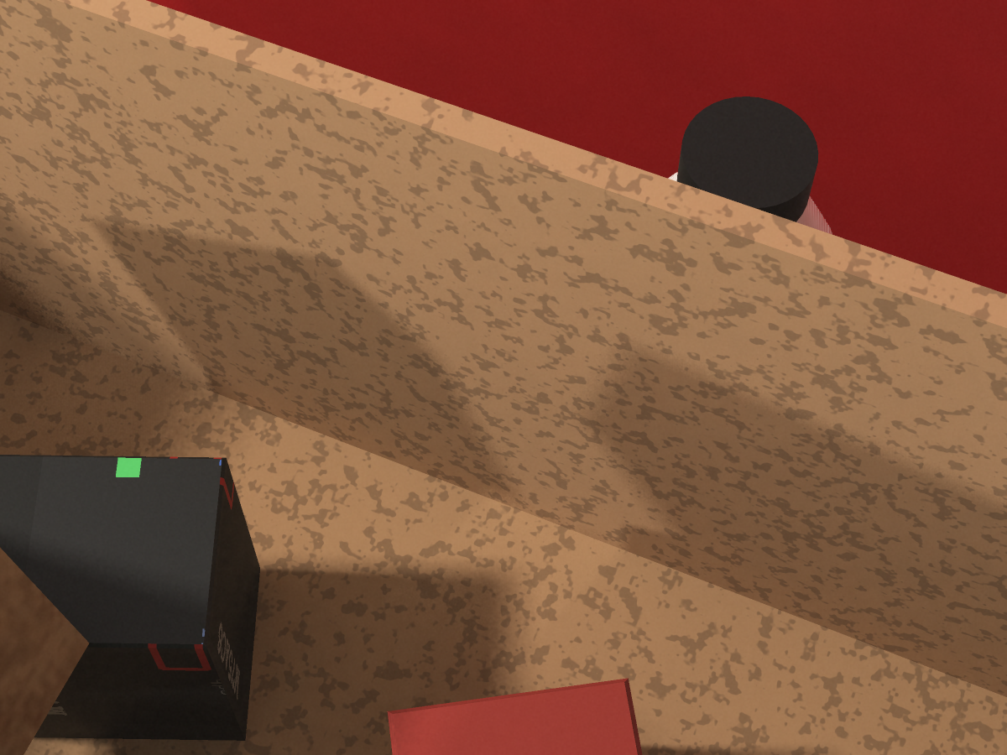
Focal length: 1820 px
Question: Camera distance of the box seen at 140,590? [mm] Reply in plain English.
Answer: Approximately 422 mm.

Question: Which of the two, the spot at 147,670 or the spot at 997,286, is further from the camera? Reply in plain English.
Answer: The farther one is the spot at 997,286.

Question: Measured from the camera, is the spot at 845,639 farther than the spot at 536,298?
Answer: Yes.

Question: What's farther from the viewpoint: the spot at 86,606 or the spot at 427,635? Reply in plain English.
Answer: The spot at 427,635 is the farther one.

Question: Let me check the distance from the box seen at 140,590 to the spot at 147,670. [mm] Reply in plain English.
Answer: About 21 mm, straight-line.

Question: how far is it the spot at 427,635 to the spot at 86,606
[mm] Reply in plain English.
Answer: Best guess: 105 mm.

